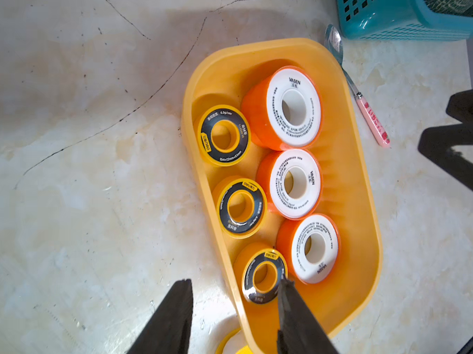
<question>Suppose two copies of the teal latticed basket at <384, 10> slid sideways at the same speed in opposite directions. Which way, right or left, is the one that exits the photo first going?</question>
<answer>right</answer>
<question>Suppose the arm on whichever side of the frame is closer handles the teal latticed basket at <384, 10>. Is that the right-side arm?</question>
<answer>yes</answer>
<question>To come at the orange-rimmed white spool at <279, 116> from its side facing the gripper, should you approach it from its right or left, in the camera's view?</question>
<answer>left</answer>
